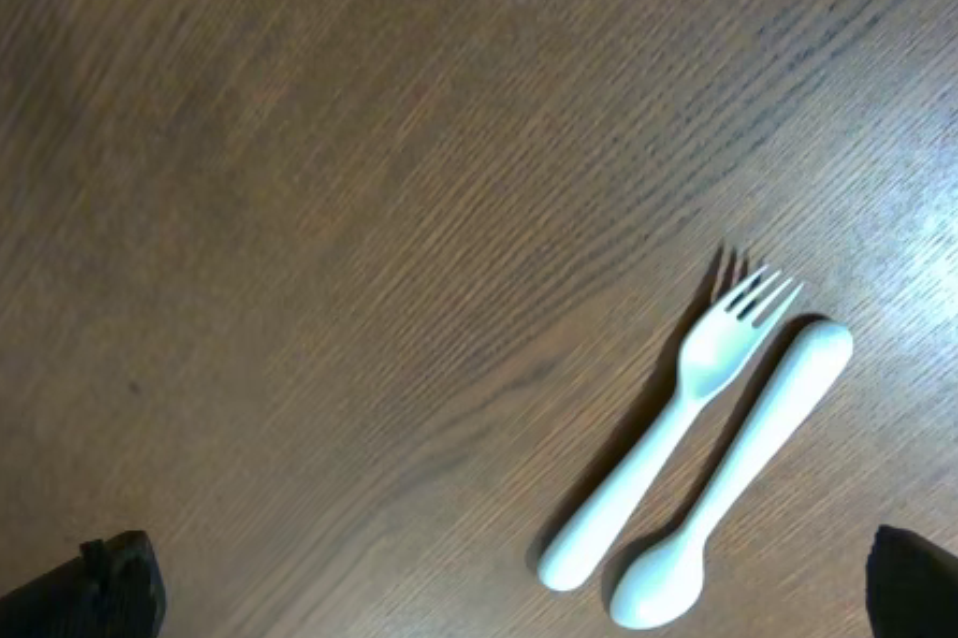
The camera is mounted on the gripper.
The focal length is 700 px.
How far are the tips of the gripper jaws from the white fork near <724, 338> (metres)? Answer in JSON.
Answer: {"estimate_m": 0.182}
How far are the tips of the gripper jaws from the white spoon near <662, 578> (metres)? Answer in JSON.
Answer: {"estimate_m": 0.221}
